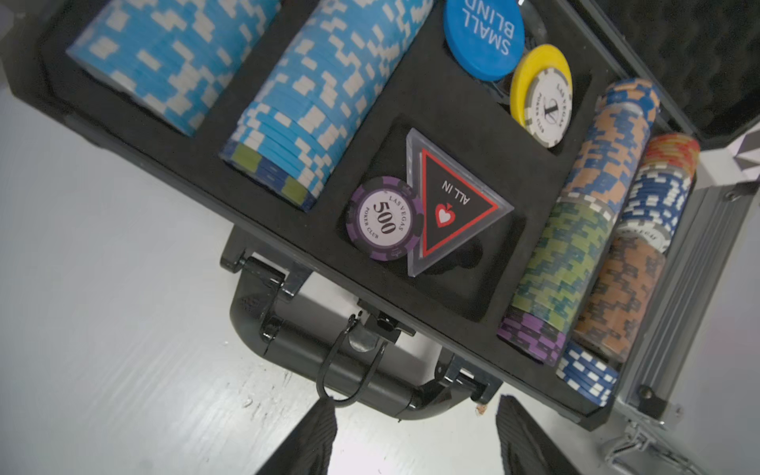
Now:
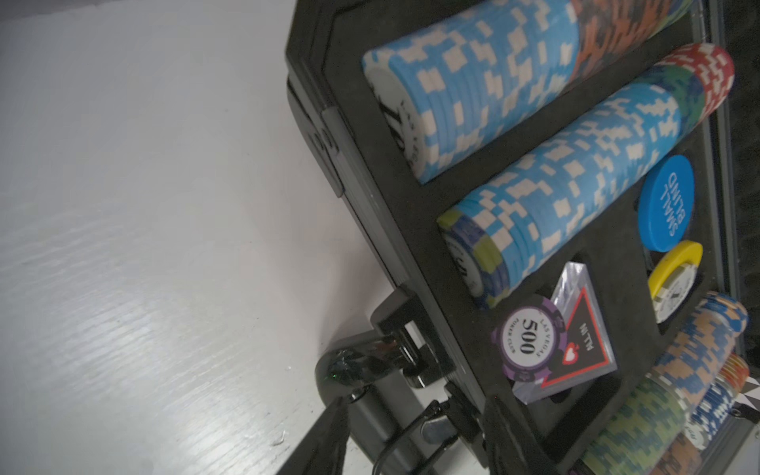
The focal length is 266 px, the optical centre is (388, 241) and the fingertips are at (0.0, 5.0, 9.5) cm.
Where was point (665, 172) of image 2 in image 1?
out of view
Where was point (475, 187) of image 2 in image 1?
[241, 114]
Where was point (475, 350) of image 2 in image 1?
[323, 249]
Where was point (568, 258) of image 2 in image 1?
[385, 129]
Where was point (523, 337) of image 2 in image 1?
[380, 220]
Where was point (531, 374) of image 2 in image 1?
[402, 248]
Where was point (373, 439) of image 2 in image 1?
[308, 365]
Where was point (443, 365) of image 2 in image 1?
[298, 272]
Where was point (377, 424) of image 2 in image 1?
[308, 353]
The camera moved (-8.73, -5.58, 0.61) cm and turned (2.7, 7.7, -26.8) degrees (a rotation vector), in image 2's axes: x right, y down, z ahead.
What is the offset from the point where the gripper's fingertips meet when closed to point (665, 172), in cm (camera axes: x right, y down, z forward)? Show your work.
Match in image 1: out of view, so can't triangulate
Estimated depth ≈ 15.3 cm
Right of the camera ≈ 16.0 cm
Down from the camera ≈ -3.8 cm
From the fingertips = (right, down, depth) − fingertips = (16.0, -3.8, 15.3) − (0.0, 5.0, 9.5) = (16.0, -8.8, 5.8) cm
If I closed now, would that point be between the fingertips? no
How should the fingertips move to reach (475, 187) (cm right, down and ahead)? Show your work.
Match in image 1: (241, 114)
Lens distortion: small
Without the rotation = (241, 114) rotated by (-2.7, -7.7, 26.8) degrees = (273, 58)
Shift in x = 273 − 475 = -202 px
Pixels from centre = 273 − 388 = -115 px
Depth = (focal length × move right − pixels from centre × move ahead) ÷ shift = (266 × (-8.73) − (-115) × 0.61) ÷ (-202) = (-2322.18 − (-70.15)) ÷ (-202) = -2252.03 ÷ (-202) = 11.1 cm
Right of the camera ≈ 3.6 cm
Down from the camera ≈ -2.1 cm
From the fingertips = (right, down, depth) − fingertips = (3.6, -2.1, 11.1) − (0.0, 5.0, 9.5) = (3.6, -7.1, 1.6) cm
If I closed now, would that point be between the fingertips? no
